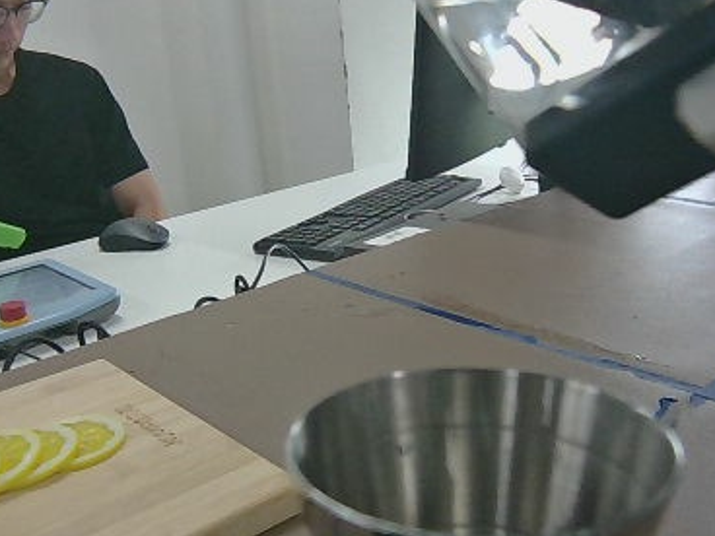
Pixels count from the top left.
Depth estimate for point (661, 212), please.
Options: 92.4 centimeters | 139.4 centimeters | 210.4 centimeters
92.4 centimeters
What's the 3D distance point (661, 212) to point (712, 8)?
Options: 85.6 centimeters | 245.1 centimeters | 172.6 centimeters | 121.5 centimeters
85.6 centimeters
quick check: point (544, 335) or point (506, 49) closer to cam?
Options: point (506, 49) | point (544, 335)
point (506, 49)
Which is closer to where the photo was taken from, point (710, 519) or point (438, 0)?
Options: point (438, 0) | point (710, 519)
point (438, 0)
